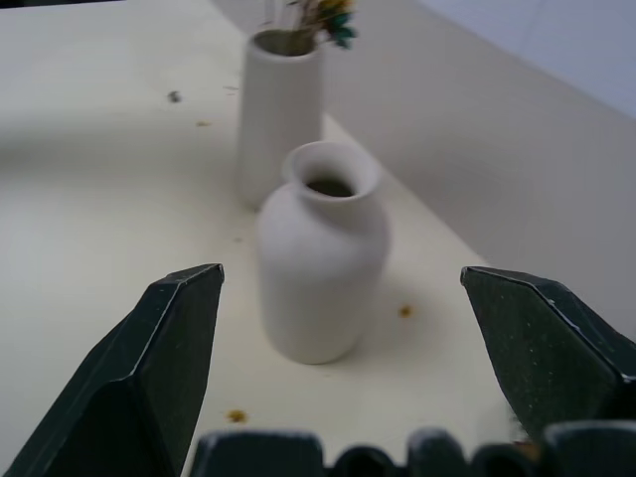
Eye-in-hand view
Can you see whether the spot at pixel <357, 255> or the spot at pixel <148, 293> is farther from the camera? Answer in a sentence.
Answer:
It would be the spot at pixel <357, 255>.
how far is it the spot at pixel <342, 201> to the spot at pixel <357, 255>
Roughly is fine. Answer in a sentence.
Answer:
It comes to 30 mm.
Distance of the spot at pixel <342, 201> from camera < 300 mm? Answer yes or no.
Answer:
Yes.
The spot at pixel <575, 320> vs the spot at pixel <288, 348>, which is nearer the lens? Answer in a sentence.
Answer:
The spot at pixel <575, 320> is nearer.
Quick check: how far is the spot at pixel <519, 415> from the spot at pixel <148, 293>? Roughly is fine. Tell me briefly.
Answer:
Approximately 78 mm.
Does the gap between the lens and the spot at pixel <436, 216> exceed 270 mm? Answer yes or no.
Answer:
Yes.
